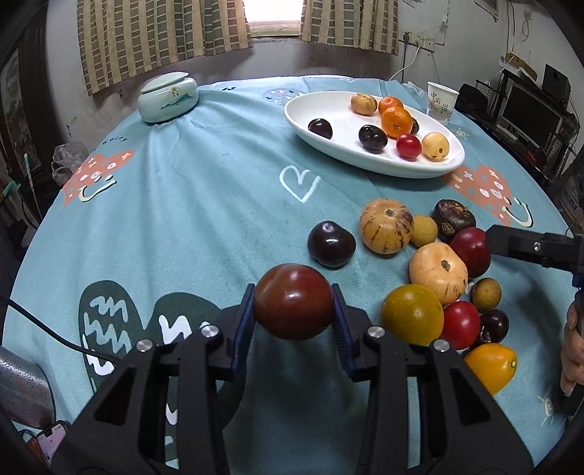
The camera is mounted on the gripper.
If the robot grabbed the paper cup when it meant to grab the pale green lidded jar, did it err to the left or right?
Right.
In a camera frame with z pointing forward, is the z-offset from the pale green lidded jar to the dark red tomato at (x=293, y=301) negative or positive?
Negative.
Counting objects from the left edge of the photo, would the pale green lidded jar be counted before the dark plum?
Yes.
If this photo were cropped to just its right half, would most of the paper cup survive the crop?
Yes.
